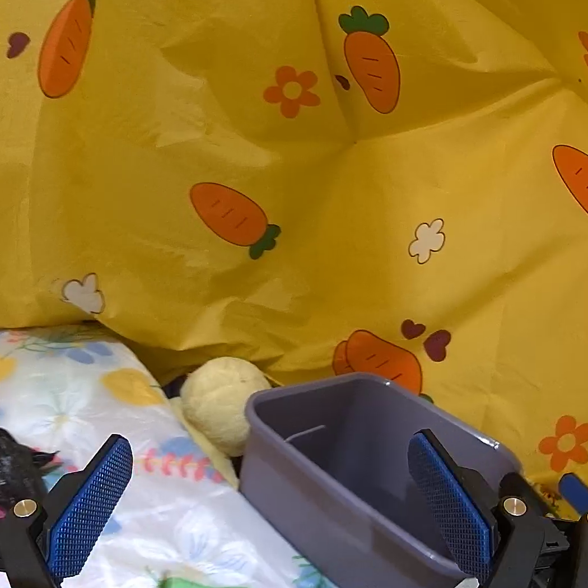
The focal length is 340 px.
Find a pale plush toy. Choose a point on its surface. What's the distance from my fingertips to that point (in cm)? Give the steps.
Where the fingertips would meet: at (269, 431), depth ~ 13.1 cm
Pale plush toy: at (217, 391), depth ~ 43.7 cm
Ahead = object depth - fingertip depth = 43.7 - 13.1 = 30.6 cm
Right of the fingertips ~ -6.8 cm
Down from the fingertips ~ 2.8 cm
Distance = sqrt(ahead**2 + right**2 + down**2) = sqrt(30.6**2 + (-6.8)**2 + 2.8**2) = 31.5 cm
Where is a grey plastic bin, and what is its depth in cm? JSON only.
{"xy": [329, 513], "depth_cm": 20.9}
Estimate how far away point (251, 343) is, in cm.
61.1
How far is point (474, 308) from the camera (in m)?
0.406
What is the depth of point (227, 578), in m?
0.201
